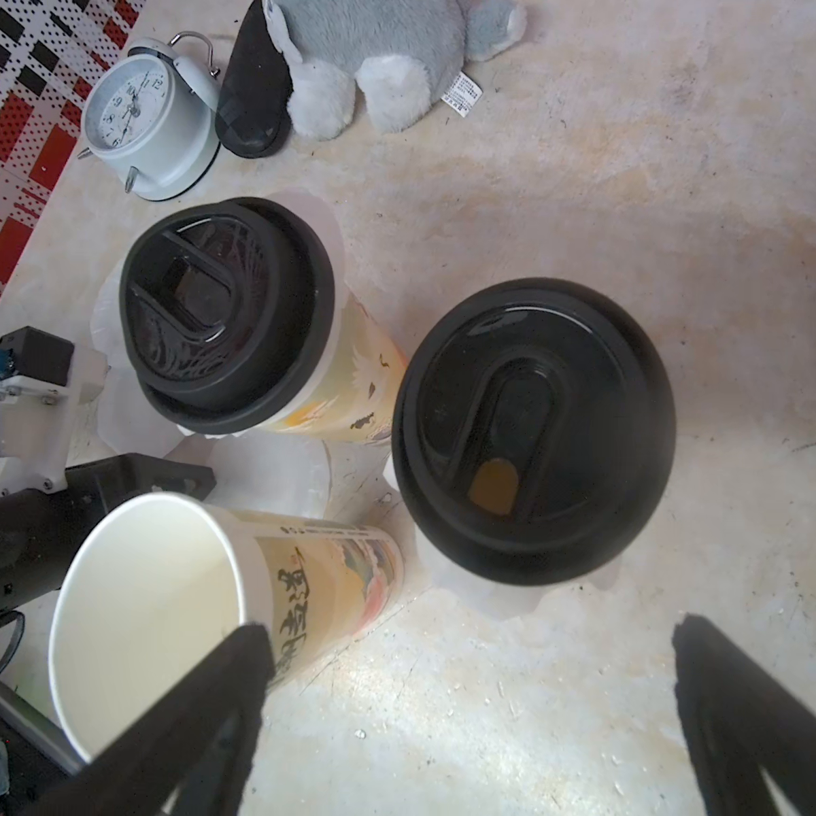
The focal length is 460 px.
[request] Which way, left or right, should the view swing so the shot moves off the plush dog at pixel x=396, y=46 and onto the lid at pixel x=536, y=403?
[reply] right
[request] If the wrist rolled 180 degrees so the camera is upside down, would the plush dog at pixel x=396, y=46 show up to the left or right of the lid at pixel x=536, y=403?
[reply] right
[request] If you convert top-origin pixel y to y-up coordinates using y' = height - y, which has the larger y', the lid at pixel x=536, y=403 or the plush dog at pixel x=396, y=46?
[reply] the plush dog
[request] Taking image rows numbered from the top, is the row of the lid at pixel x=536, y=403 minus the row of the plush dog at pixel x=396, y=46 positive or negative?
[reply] positive
